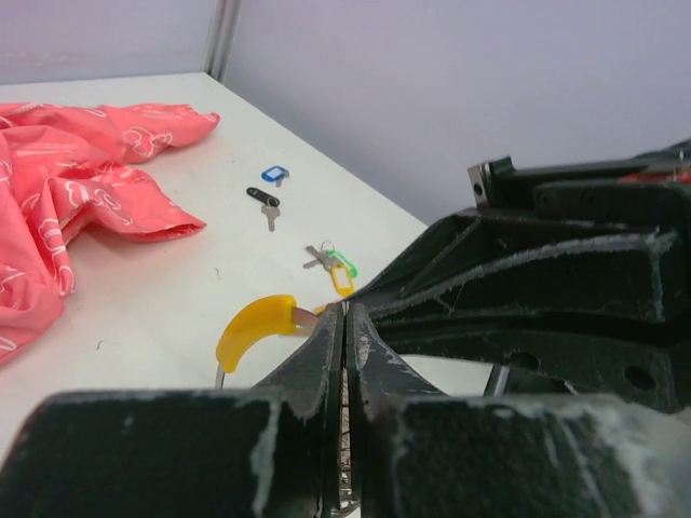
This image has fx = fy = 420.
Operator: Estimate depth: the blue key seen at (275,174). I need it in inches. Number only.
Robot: 24.8
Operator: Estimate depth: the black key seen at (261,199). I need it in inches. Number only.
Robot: 22.5
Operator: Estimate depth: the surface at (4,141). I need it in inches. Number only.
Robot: 13.8
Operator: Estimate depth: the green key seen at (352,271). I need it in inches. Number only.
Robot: 21.1
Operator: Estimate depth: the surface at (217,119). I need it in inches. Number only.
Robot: 24.5
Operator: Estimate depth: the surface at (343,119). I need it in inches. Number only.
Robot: 30.5
